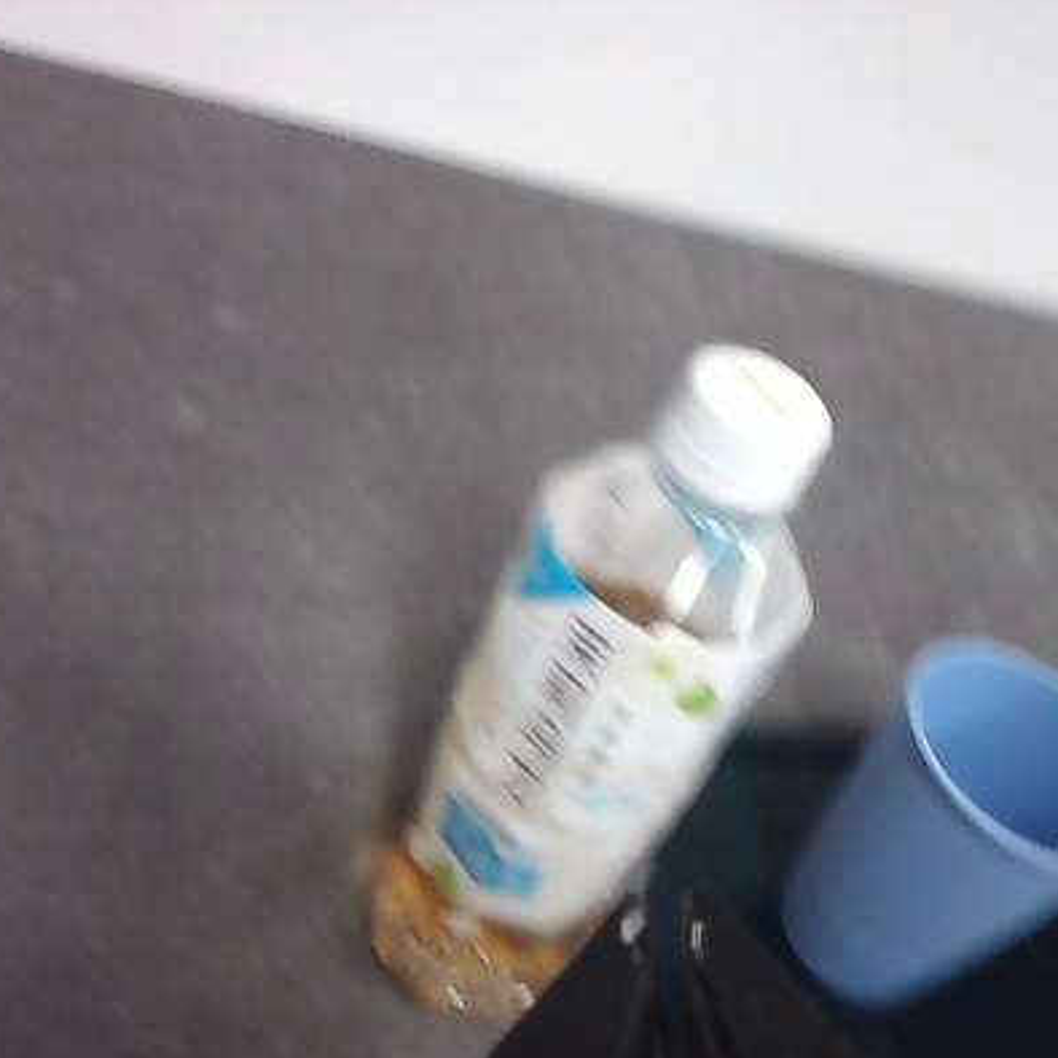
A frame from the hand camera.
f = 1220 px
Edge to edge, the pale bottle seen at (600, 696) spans 0.065m.
